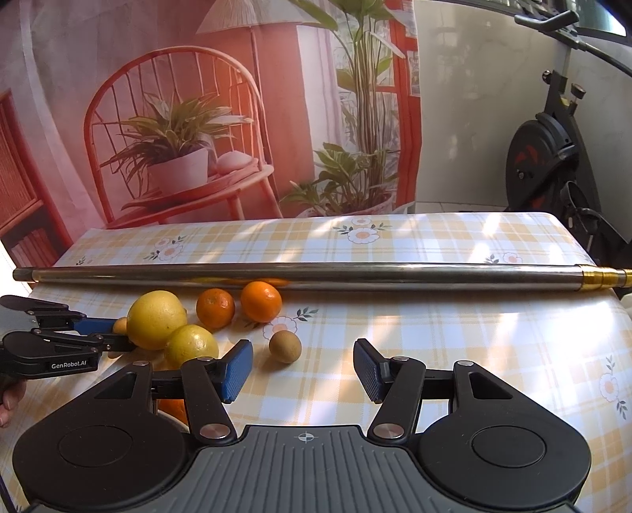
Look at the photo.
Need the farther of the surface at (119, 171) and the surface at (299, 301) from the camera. The surface at (119, 171), I'd say.
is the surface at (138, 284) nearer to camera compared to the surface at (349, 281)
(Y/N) N
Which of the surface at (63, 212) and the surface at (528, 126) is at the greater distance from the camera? The surface at (528, 126), I'd say.
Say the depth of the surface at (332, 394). Somewhere near 8.1 inches.
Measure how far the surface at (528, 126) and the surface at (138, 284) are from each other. About 49.9 inches.
